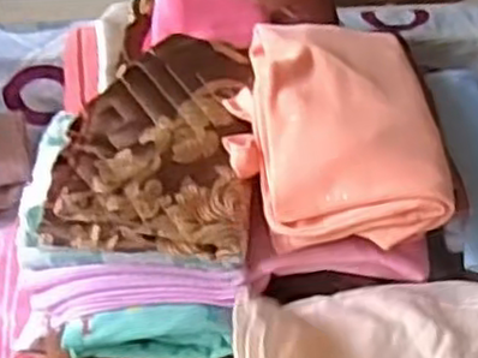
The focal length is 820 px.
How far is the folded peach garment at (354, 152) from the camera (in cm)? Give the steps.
Edge pixels: (224, 144), (443, 143)
Real span ≈ 17.5 cm
Span in pixels = √((443 − 224)² + (144 − 143)²) = 219 px
Distance from the camera = focal length × real span ÷ span in pixels = 820 × 17.5 ÷ 219 = 65.5 cm
